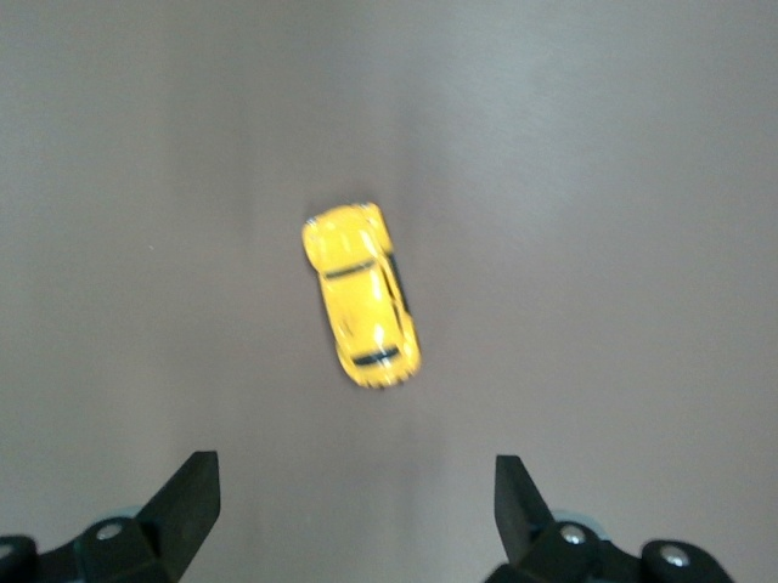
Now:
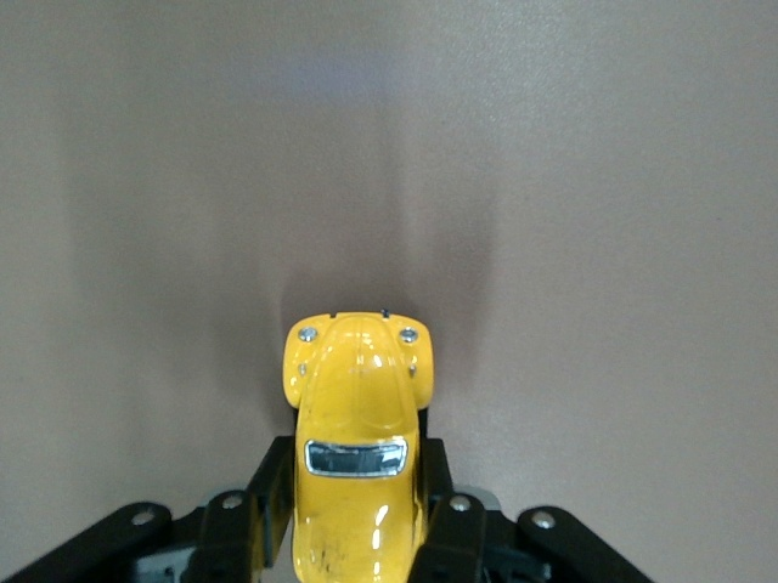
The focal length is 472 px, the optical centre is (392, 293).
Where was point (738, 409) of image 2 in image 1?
[569, 499]
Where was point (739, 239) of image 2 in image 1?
[558, 405]
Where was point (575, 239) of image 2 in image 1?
[469, 405]
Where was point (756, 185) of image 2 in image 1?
[564, 377]
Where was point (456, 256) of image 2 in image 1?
[406, 414]
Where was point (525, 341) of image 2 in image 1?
[446, 460]
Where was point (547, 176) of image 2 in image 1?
[452, 373]
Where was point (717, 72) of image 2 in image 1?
[537, 322]
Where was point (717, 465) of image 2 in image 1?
hidden
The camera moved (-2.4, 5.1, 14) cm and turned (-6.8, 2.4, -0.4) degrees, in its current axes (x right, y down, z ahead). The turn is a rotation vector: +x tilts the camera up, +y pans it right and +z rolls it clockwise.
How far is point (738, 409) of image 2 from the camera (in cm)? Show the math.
Match in image 1: (569, 499)
Lens distortion: small
Without the rotation = (569, 499) rotated by (6.8, -2.4, 0.4) degrees = (539, 434)
Parallax in x = 539 - 738 = -199 px
Pixels from centre = 539 - 392 = 147 px
Depth = (focal length * move right - pixels from centre * move ahead) / parallax = (472 * (-2.4) - 147 * 14) / (-199) = (-1132.8 - 2058) / (-199) = -3190.8 / (-199) = 16.0 cm
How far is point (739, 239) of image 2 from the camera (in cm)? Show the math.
Match in image 1: (558, 405)
Lens distortion: small
Without the rotation = (558, 405) rotated by (6.8, -2.4, 0.4) degrees = (532, 347)
Parallax in x = 532 - 739 = -207 px
Pixels from centre = 532 - 392 = 140 px
Depth = (focal length * move right - pixels from centre * move ahead) / parallax = (472 * (-2.4) - 140 * 14) / (-207) = (-1132.8 - 1960) / (-207) = -3092.8 / (-207) = 14.9 cm
